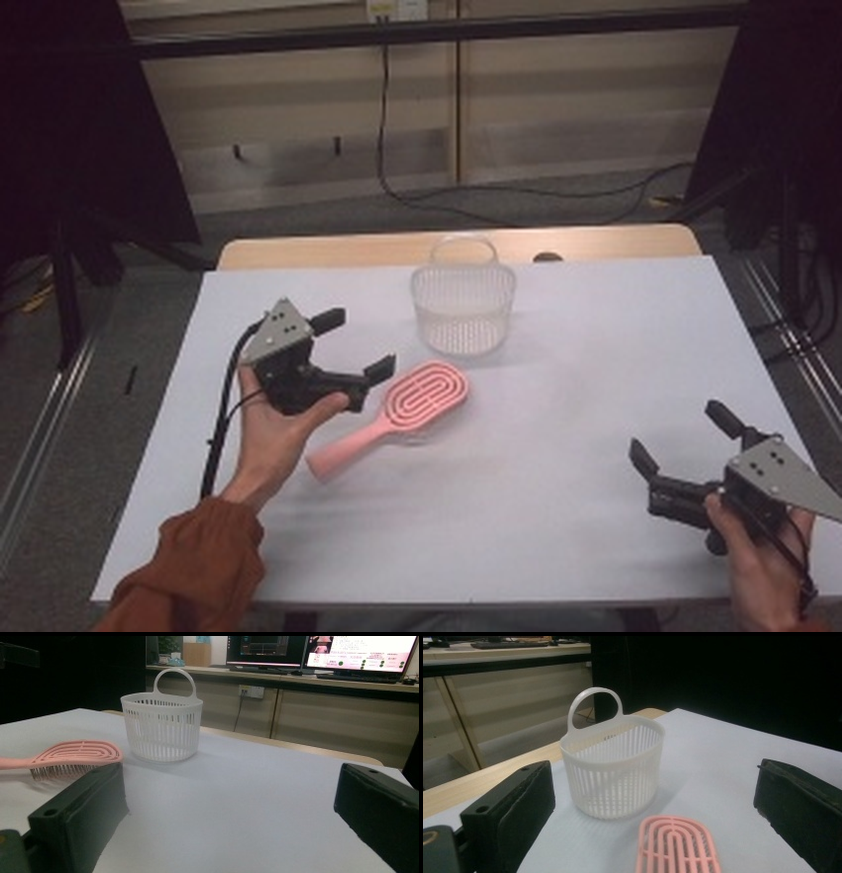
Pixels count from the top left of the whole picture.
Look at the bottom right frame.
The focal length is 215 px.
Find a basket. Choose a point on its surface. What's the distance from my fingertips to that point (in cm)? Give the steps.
Where the fingertips would meet: at (651, 768), depth ≈ 11.4 cm
Basket: at (614, 769), depth ≈ 22.0 cm
Ahead = object depth - fingertip depth = 22.0 - 11.4 = 10.6 cm
Right of the fingertips ≈ -2.9 cm
Down from the fingertips ≈ 0.8 cm
Total distance = √(ahead² + right² + down²) = √(10.6² + (-2.9)² + 0.8²) = 11.0 cm
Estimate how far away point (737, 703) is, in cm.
89.1
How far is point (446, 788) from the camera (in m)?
0.339
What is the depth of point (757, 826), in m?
0.274
